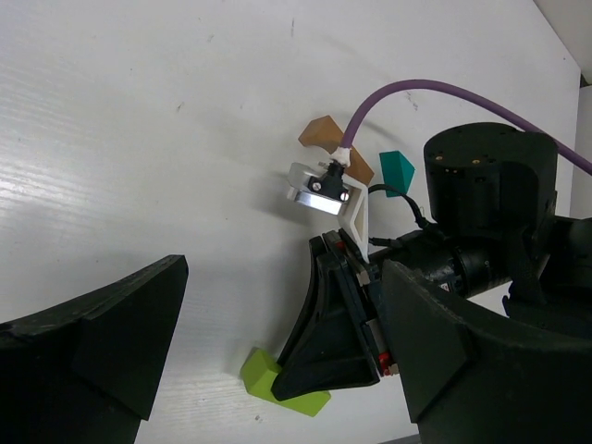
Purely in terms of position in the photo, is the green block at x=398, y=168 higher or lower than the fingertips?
Higher.
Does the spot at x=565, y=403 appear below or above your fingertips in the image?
Below.
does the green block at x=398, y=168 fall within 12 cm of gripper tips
No.
